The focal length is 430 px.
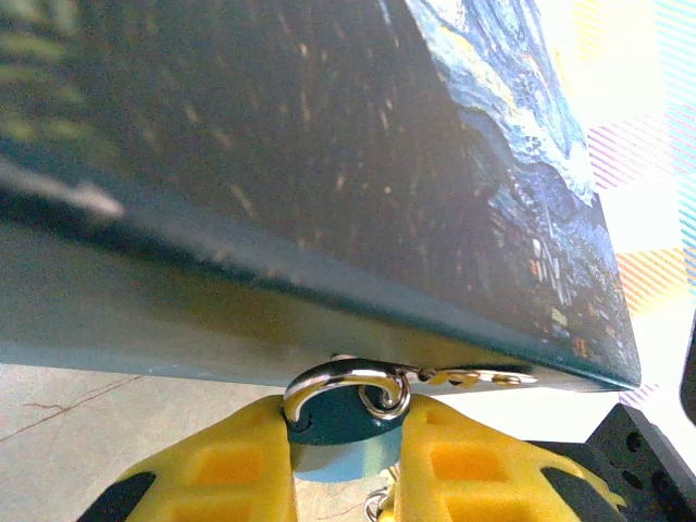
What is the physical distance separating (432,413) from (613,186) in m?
0.618

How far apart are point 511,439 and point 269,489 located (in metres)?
0.041

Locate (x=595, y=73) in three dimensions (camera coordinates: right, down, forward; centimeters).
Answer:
(34.8, -25.9, 57.9)

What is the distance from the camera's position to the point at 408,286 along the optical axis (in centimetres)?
5.2

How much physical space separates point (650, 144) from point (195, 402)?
639 millimetres

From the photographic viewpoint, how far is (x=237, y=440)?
7.2cm

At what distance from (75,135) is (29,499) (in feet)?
0.328

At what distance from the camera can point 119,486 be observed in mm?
59

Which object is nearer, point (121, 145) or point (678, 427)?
point (121, 145)

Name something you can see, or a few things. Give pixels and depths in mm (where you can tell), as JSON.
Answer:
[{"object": "padlock", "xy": [326, 437], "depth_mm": 76}, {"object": "tin", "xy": [326, 163]}]

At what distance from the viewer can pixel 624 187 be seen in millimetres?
565

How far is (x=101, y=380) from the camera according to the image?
0.340 ft

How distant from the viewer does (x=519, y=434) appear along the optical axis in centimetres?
28.5

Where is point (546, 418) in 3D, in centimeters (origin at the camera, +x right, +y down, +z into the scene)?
(15.7, 11.9, 32.5)

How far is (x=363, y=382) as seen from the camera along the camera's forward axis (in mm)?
72

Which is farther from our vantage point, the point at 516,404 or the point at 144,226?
the point at 516,404

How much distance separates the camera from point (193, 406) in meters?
0.120

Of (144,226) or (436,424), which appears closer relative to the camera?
(144,226)
